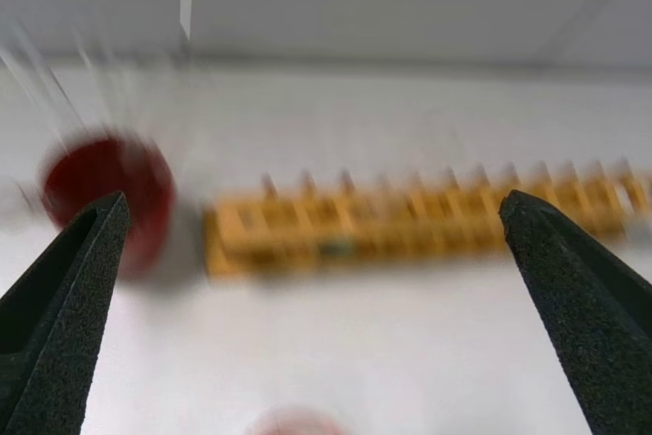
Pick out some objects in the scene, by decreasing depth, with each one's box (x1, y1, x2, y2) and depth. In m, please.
- clear plastic stick: [74, 26, 138, 131], 0.446 m
- red cup: [42, 130, 175, 278], 0.332 m

